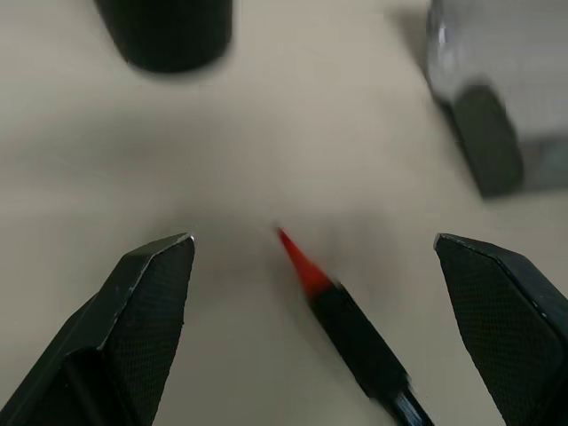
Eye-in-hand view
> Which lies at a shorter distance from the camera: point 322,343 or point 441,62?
Point 322,343 is nearer.
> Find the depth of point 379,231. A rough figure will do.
Approximately 6 in.
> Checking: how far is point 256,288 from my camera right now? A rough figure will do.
Looks like 5 in.
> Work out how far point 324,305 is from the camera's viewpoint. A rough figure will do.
Maybe 5 in.
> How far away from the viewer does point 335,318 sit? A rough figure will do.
5 in or so.
